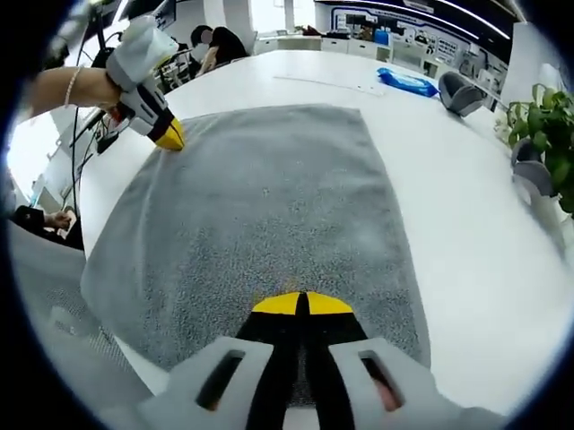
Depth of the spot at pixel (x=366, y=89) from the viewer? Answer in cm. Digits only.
34.9
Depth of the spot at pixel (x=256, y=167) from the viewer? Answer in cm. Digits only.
19.4
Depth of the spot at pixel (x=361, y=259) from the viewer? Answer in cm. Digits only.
12.9
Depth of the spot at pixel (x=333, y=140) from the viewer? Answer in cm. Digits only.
21.7
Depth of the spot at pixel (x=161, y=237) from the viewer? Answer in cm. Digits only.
14.7
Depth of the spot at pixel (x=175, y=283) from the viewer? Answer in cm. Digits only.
12.2
